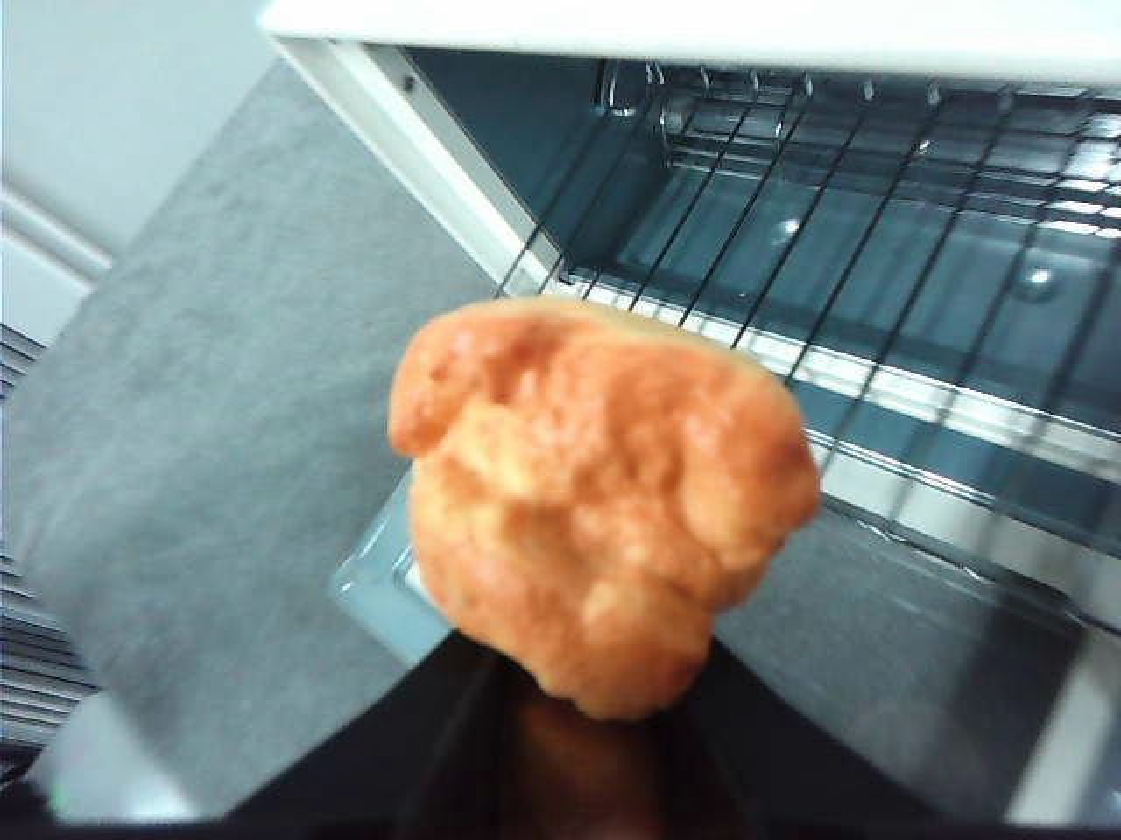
(1) Test: the bread seen at column 613, row 476 width greater than 30 millimeters? Answer in JSON.
Solution: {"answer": true}
(2) Measure the bread seen at column 613, row 476 to the oven seen at column 939, row 608, straight line. In mm, please. Answer in JSON.
Solution: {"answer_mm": 229}
(3) Depth to the bread seen at column 613, row 476, please. In mm, please. Answer in JSON.
Solution: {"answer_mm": 81}
(4) The oven is how far from the camera? In mm, please. Answer in JSON.
Solution: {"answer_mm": 268}
